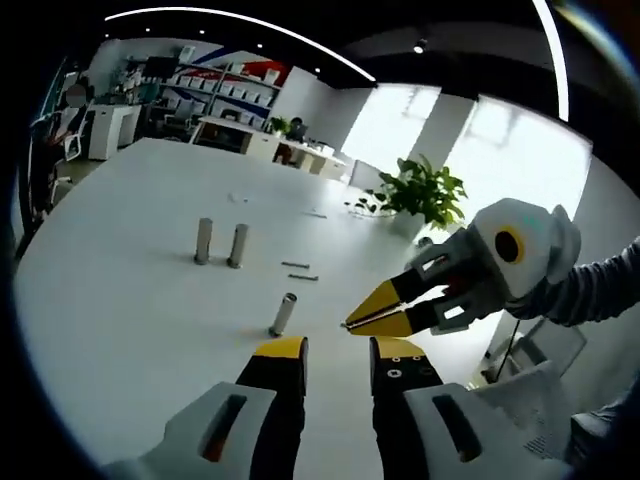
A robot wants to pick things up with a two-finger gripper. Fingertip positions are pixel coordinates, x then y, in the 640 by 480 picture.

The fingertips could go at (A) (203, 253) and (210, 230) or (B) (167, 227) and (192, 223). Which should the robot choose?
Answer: A

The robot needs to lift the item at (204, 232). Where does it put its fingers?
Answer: [[192, 250], [216, 232]]

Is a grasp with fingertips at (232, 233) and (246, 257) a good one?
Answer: Yes

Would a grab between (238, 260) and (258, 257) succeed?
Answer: No

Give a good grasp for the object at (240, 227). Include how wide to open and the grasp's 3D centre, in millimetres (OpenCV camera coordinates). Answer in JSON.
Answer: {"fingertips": [[232, 235], [247, 255]], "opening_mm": 50, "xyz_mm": [-136, 0, 282]}

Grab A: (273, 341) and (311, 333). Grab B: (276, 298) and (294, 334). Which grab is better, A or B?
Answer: B

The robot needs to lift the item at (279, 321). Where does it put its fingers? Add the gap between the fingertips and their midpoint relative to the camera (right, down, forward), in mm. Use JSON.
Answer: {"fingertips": [[265, 307], [299, 323]], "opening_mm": 41, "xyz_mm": [-56, 77, 217]}

